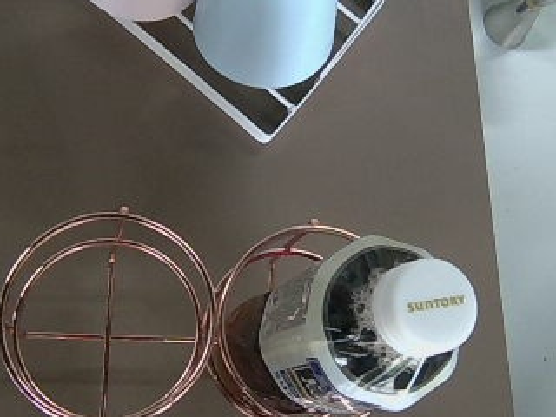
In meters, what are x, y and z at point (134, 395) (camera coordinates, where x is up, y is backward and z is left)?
(-0.106, -0.464, 0.081)

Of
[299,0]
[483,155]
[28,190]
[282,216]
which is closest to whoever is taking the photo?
[299,0]

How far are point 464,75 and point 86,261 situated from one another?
280 mm

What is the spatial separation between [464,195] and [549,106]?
198mm

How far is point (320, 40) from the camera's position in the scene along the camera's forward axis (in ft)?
1.343

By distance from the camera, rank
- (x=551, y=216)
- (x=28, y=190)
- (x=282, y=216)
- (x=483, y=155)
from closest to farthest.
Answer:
(x=28, y=190) → (x=282, y=216) → (x=483, y=155) → (x=551, y=216)

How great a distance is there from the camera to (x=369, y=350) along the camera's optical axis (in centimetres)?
29.1

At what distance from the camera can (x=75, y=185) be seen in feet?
1.575

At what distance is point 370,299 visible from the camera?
28.7cm

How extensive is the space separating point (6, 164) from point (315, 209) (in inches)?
7.33

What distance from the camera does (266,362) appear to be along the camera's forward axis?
357 mm

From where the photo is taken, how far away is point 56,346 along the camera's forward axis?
1.510 feet

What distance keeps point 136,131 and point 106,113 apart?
0.020 meters

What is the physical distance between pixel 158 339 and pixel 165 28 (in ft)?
0.631

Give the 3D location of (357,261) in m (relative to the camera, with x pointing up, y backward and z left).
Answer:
(-0.020, -0.307, -0.030)

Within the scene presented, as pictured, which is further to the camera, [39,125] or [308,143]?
[308,143]

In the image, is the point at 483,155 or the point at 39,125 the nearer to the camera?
the point at 39,125

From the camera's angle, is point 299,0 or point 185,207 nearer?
point 299,0

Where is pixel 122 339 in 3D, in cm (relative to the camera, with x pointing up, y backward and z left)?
(-7.5, -46.8, 8.9)

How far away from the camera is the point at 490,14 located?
67.5 centimetres

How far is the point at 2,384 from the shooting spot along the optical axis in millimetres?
449

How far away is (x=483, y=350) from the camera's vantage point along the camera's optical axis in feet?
1.685

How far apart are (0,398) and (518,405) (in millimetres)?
382
